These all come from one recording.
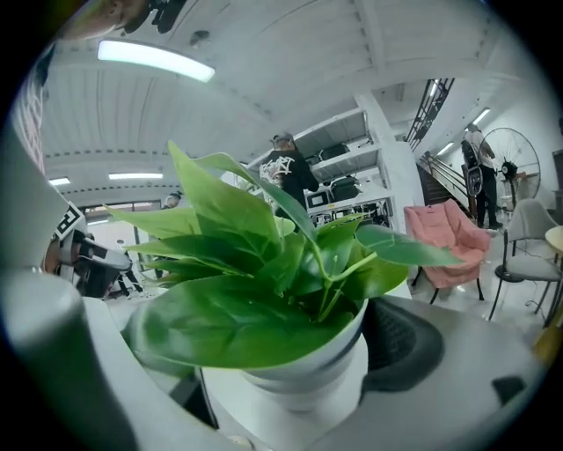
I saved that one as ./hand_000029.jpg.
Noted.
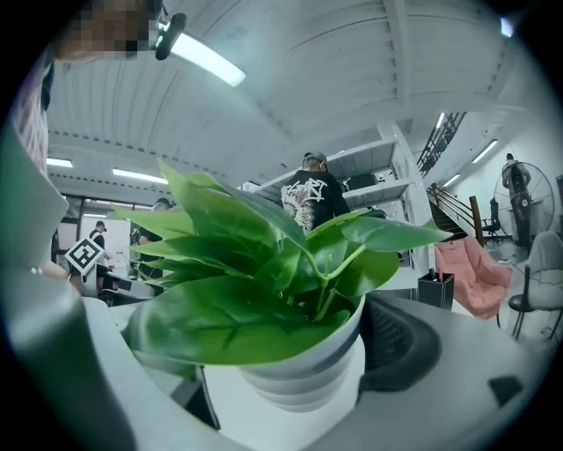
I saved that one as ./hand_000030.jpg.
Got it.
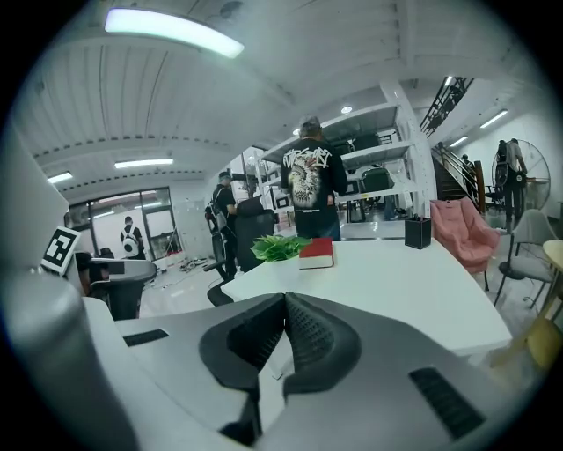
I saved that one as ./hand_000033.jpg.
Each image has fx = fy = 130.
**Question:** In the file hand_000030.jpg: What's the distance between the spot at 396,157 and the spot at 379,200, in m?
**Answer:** 0.56 m

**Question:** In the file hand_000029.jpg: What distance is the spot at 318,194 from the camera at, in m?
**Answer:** 1.44 m

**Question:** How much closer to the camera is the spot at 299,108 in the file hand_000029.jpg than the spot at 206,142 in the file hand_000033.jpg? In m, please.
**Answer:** 0.58 m

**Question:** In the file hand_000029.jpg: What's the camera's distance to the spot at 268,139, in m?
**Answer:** 2.64 m

